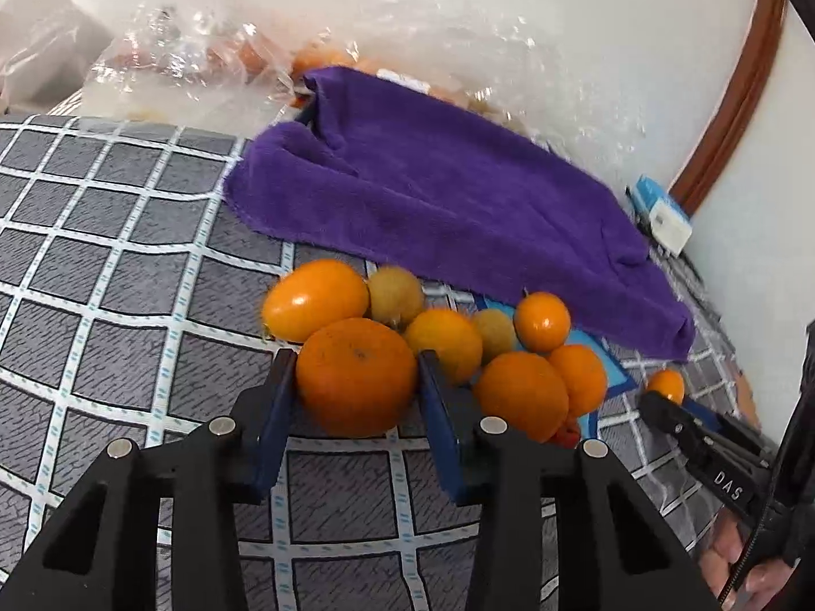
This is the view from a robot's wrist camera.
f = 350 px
Between the purple towel and the large orange at 354,368, the lens is nearest to the large orange.
The estimated width of the large orange at 354,368 is 4 cm.
The actual distance between the large orange at 354,368 and the purple towel at 395,175 is close to 17 cm.
